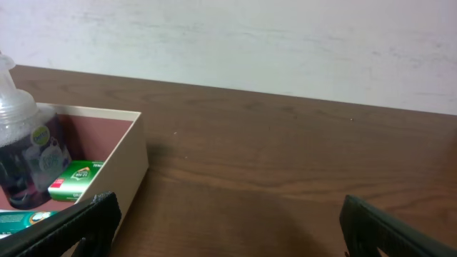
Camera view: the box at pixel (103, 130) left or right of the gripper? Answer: Left for the box at pixel (103, 130).
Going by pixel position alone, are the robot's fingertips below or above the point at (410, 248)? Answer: In the picture, the robot's fingertips are above the point at (410, 248).
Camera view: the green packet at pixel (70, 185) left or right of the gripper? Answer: Left for the green packet at pixel (70, 185).
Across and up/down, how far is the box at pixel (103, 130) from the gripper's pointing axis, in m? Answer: The alignment correction needed for the box at pixel (103, 130) in the end effector's frame is 0.162 m left and 0.059 m down.
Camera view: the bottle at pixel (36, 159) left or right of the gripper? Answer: Left for the bottle at pixel (36, 159).
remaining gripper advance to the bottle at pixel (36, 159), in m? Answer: Looks like 0.138 m.
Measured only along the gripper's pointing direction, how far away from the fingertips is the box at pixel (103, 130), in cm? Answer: 20.1 cm or so.
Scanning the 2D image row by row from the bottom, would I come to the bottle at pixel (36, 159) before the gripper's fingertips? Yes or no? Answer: No.
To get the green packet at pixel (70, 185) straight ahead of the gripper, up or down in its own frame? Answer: Move the gripper down.
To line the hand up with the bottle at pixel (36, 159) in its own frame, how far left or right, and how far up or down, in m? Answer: It's 0.207 m left and 0.063 m down in the gripper's frame.
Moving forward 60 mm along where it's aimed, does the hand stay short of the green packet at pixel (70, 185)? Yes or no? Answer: Yes
